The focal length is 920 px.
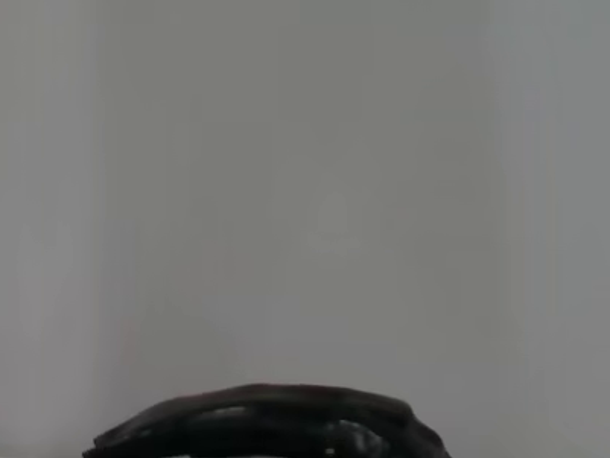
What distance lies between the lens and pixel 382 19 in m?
0.487

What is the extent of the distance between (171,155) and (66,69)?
9.0cm

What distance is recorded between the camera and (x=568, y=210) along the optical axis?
457 millimetres

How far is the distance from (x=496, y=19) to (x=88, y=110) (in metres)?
0.259

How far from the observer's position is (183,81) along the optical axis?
0.544m

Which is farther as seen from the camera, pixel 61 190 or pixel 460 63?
pixel 61 190

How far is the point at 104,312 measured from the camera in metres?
0.587

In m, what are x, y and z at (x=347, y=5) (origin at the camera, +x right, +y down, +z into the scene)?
(0.023, -0.121, 0.496)

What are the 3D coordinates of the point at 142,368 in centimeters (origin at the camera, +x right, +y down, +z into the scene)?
(-10.1, 8.7, 57.8)

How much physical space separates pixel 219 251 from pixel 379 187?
0.109m

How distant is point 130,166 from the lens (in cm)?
56.5

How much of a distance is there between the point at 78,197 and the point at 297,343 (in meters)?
0.171

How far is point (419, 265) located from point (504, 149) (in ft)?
0.254

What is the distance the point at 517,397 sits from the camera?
1.578ft

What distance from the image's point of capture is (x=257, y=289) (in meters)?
0.539

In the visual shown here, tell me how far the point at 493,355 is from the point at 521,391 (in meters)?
0.023

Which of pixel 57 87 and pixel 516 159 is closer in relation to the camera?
pixel 516 159

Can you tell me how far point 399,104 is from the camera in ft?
1.603

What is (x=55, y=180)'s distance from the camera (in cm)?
58.8

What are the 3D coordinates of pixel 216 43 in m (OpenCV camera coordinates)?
(-0.051, -0.108, 0.532)
